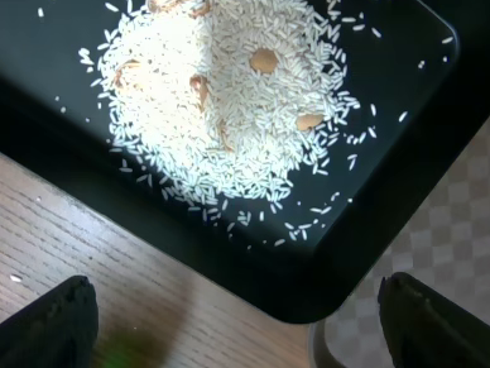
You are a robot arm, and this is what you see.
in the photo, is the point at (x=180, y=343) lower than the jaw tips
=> yes
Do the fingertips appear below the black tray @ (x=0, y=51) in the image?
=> yes
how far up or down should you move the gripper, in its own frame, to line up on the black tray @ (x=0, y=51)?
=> up by 0.027 metres
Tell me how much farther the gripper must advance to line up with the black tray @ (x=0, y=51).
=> 0.136 metres
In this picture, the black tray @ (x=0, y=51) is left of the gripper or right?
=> left
